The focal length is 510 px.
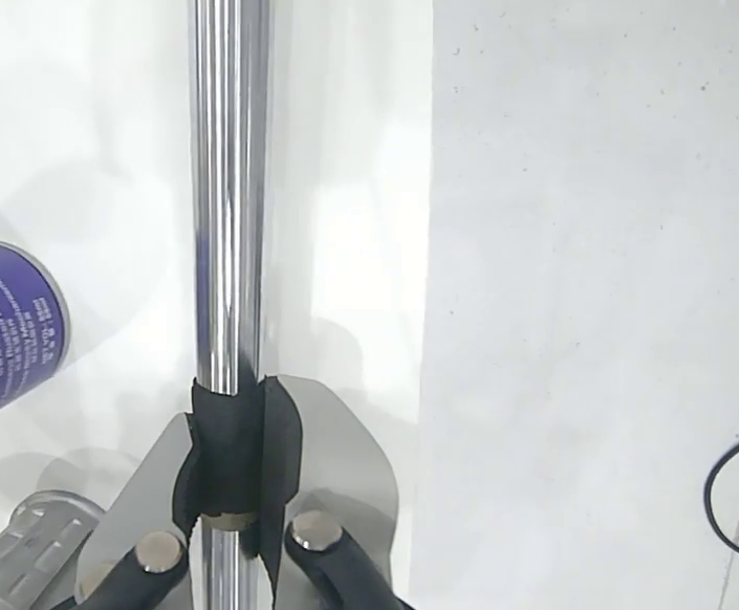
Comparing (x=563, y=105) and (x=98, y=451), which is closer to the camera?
(x=98, y=451)

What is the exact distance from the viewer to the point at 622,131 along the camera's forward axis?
700 mm

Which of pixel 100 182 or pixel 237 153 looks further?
pixel 100 182

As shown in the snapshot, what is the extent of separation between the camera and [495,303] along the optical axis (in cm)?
73.0

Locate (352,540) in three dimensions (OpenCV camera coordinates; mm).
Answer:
(-3, 40, 81)

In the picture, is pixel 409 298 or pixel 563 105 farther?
pixel 563 105

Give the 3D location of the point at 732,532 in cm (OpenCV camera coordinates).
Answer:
(51.8, 32.9, 77.9)

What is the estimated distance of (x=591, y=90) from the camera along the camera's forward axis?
27.26 inches

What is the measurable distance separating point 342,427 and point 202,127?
63 mm

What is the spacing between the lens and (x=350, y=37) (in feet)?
0.390

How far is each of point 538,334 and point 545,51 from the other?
342mm

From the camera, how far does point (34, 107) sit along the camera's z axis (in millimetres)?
119

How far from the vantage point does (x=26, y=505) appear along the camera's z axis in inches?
5.50

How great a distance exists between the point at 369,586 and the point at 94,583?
0.144 ft

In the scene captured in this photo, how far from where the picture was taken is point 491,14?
0.677m

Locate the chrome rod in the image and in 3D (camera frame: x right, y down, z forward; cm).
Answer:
[225, 152], at (-2.6, -2.7, 9.3)

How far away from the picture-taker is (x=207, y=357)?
10.3cm

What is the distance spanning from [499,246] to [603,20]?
0.906 ft
